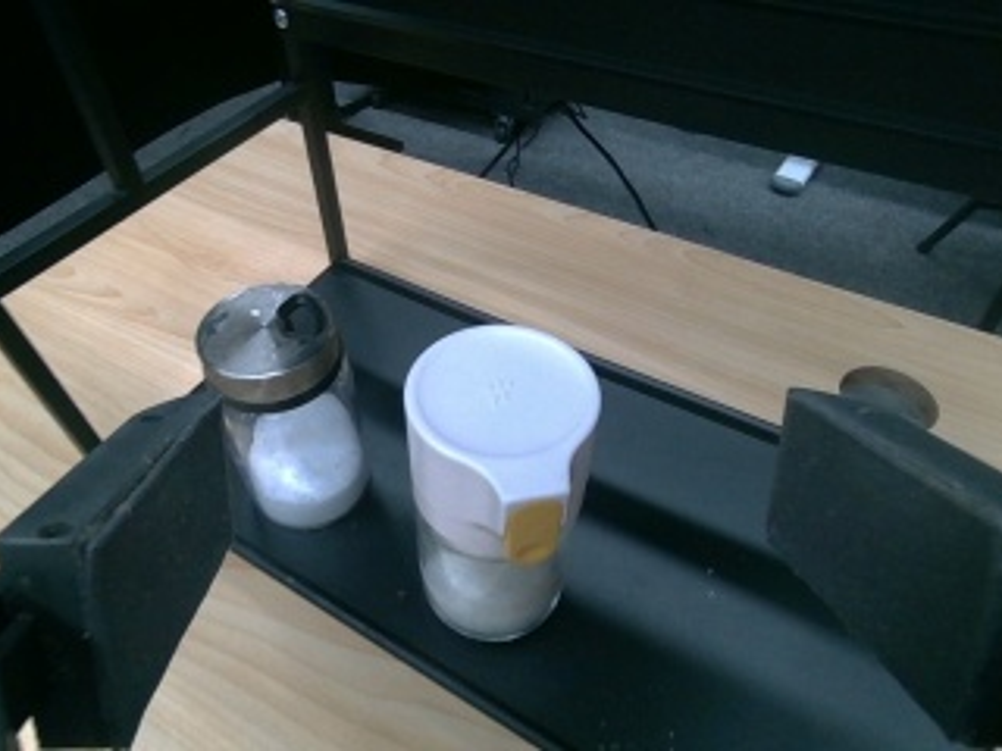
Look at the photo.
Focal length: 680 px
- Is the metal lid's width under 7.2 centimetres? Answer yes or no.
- Yes
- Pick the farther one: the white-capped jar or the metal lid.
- The metal lid
